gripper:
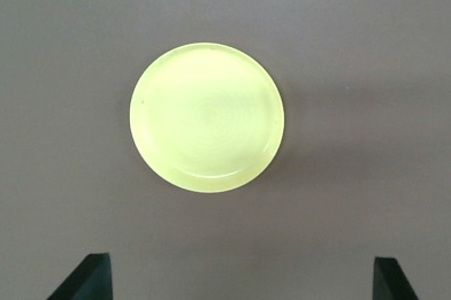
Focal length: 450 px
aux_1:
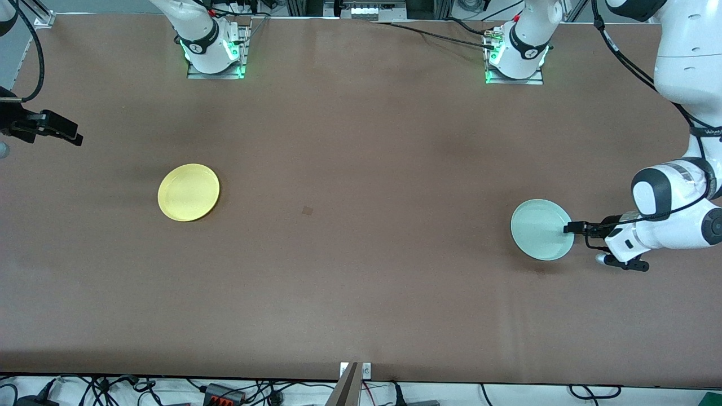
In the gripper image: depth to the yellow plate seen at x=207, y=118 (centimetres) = 54.8
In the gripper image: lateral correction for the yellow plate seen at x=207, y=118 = left
